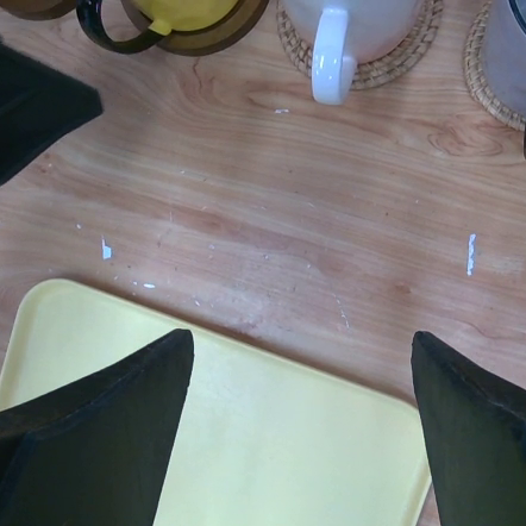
The lateral correction needed for the pinkish white cup near column 352, row 18 is to the right.
Counting only the direction the gripper points, the pinkish white cup near column 352, row 18 is ahead of the jaw tips by 16.3 cm.
The tan woven coaster near column 405, row 56 is positioned to the gripper's right.
To be level with the tan woven coaster near column 405, row 56, the gripper must still advance 21.6 cm.
